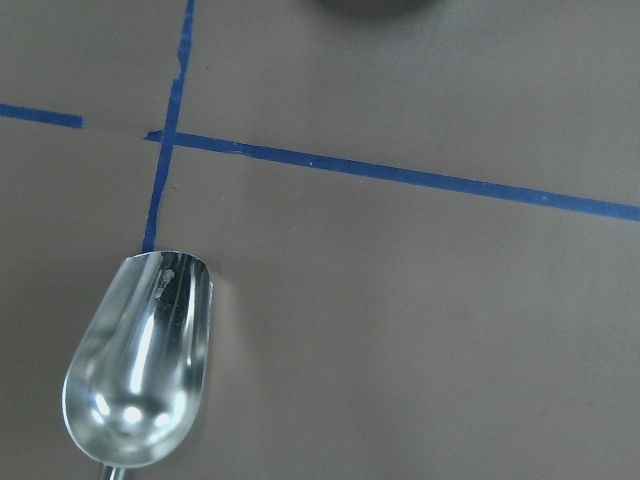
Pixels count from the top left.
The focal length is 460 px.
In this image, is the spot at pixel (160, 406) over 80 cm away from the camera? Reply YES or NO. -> NO.
